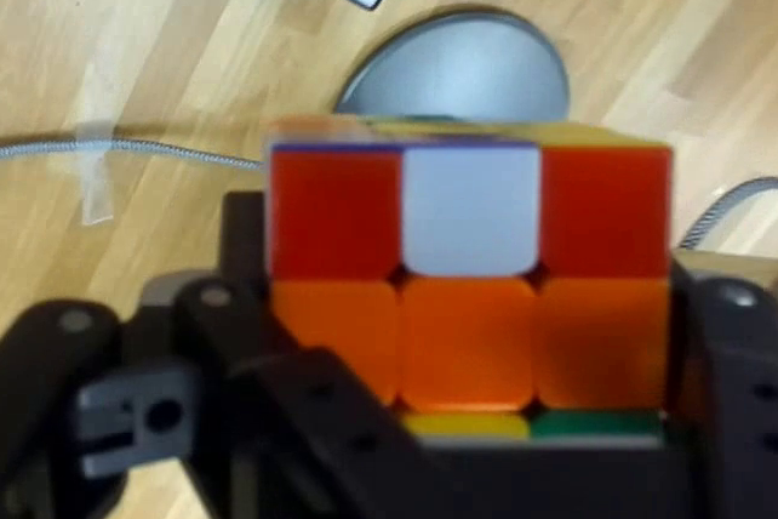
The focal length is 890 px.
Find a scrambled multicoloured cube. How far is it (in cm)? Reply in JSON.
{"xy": [467, 237], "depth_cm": 12.6}
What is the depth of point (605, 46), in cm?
51.9
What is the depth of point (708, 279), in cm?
13.0
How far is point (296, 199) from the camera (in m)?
0.13
